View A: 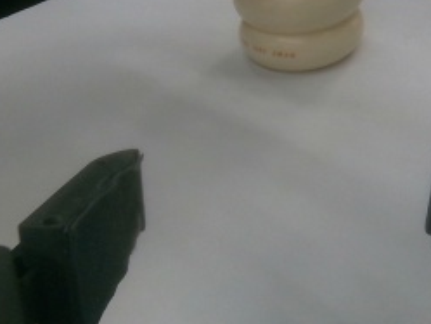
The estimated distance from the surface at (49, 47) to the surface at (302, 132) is 31.0 cm.
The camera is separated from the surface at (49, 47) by 41.8 cm.
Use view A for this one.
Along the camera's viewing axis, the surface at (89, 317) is 7.3 cm out.
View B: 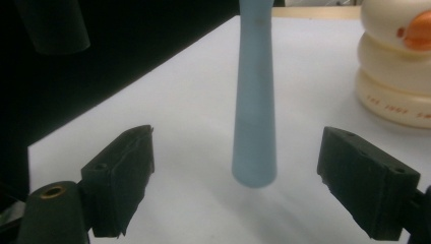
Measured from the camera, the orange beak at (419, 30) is 13.1 cm away.
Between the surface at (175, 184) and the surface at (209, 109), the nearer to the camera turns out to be the surface at (175, 184).
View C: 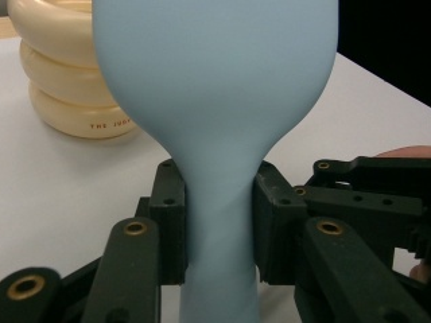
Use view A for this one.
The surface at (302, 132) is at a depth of 24.6 cm.
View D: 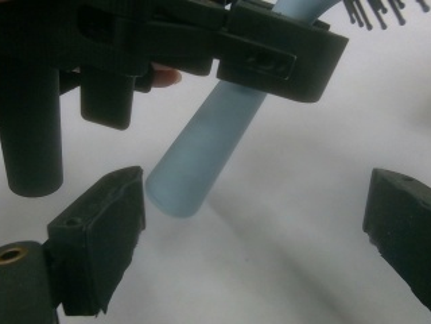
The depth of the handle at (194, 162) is 12.5 cm.
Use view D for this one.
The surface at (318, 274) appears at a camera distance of 14.7 cm.
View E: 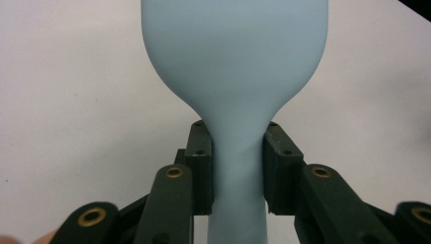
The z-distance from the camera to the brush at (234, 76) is 7.9 cm.
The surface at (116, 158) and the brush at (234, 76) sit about 12.7 cm from each other.
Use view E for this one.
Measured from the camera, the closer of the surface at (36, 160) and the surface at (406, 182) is the surface at (36, 160).
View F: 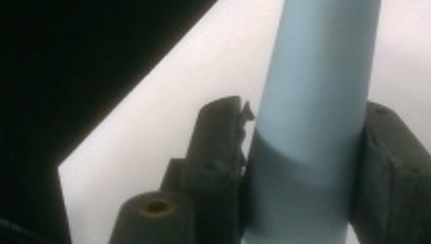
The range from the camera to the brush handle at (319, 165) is 8.3 cm.
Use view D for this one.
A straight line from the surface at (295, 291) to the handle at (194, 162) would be 8.3 cm long.
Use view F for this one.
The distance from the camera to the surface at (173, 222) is 6.7 cm.
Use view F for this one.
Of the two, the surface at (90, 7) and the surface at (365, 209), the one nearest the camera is the surface at (365, 209).
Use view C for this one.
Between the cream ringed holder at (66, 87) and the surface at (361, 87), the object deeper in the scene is the surface at (361, 87).
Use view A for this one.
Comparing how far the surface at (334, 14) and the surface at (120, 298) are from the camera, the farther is the surface at (334, 14).
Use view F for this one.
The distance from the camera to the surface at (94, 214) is 34.1 cm.
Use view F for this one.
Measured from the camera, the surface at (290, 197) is 8.5 cm away.
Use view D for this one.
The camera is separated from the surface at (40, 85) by 11.8 cm.
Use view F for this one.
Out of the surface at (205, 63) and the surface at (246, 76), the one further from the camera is the surface at (205, 63).
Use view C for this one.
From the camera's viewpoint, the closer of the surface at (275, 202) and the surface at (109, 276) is the surface at (109, 276).
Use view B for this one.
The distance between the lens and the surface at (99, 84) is 52.3 cm.
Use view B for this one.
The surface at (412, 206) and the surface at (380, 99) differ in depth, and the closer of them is the surface at (412, 206).
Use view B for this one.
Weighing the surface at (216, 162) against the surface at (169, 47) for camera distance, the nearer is the surface at (216, 162).
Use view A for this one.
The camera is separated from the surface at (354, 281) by 16.9 cm.
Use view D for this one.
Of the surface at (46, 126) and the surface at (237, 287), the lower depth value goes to the surface at (46, 126).
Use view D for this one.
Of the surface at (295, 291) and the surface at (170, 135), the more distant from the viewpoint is the surface at (170, 135).
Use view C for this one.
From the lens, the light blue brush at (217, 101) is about 7.9 cm away.
